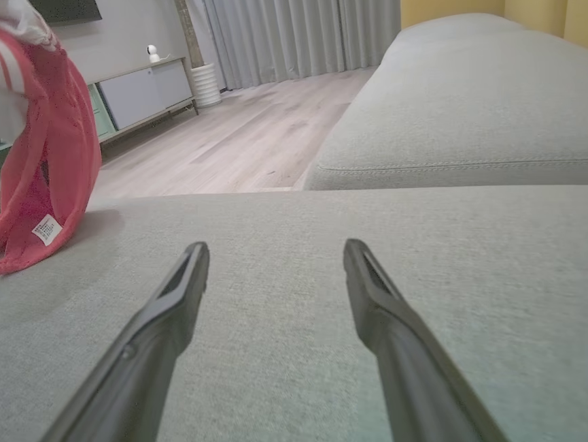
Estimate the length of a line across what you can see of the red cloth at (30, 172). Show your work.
Real span: about 22.3 cm
Edge pixels: (17, 270), (49, 45)
Apparent span = sqrt((49 - 17)^2 + (270 - 45)^2) = 227 px
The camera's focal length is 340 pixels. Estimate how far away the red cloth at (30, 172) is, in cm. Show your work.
Depth = focal length * real span / apparent span = 340 * 22.3 / 227 = 33.4 cm
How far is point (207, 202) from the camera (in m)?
0.387
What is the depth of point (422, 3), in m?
2.169
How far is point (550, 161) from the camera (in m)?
0.387
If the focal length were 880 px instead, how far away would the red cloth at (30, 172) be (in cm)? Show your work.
Depth = focal length * real span / apparent span = 880 * 22.3 / 227 = 86.4 cm
